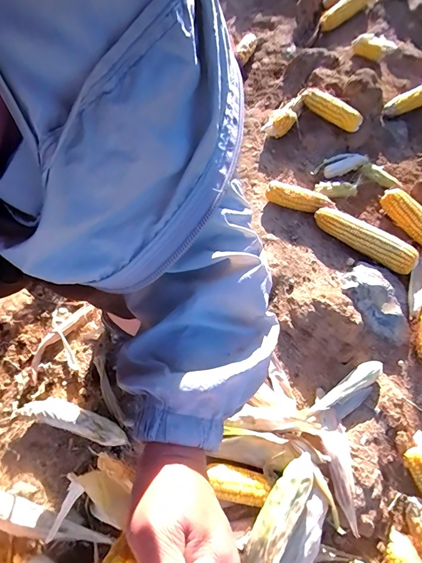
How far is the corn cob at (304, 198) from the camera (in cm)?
68.2
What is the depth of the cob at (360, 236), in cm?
64.0
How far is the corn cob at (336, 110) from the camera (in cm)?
74.6
